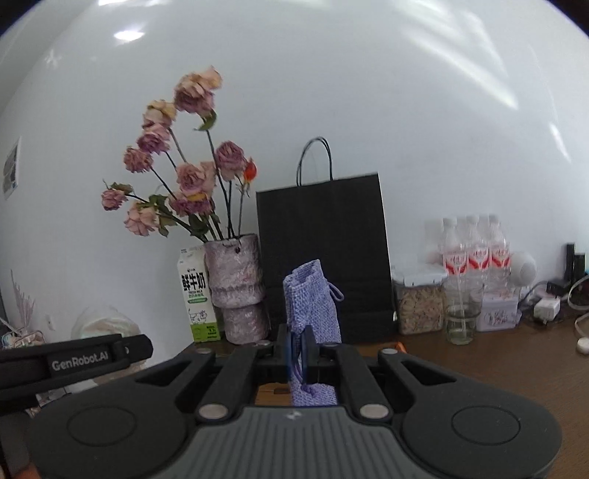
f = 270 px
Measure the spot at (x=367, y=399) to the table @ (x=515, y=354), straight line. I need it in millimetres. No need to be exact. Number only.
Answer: 465
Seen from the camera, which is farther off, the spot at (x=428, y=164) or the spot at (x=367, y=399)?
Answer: spot at (x=428, y=164)
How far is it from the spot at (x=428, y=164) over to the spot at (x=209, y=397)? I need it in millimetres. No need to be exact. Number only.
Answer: 628
